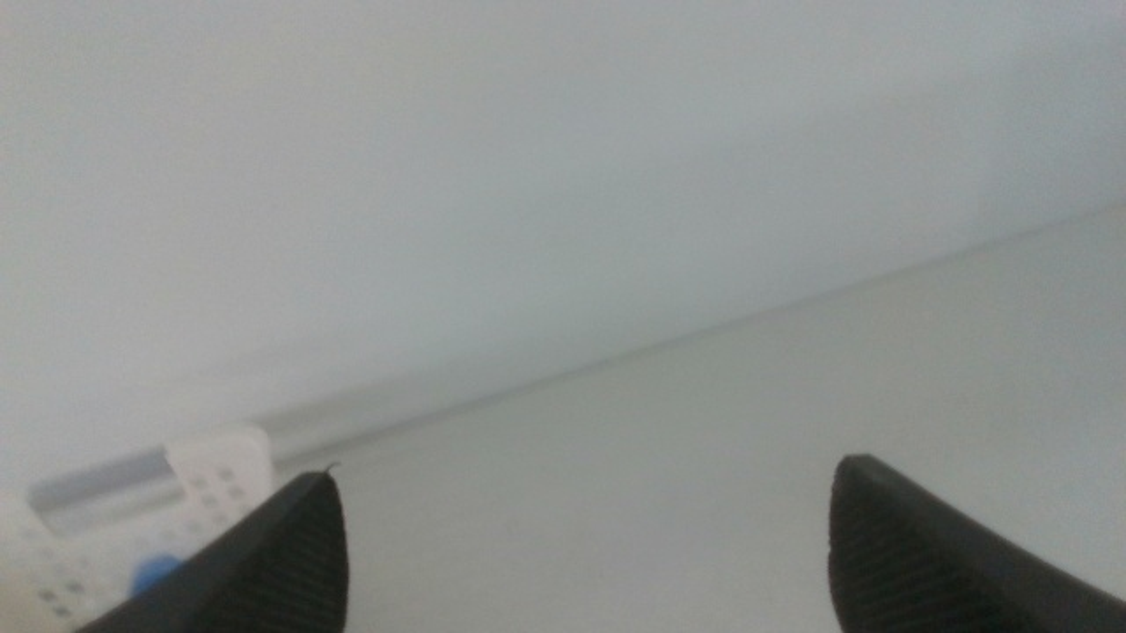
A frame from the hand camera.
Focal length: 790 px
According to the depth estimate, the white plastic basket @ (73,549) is 439 mm from the camera.
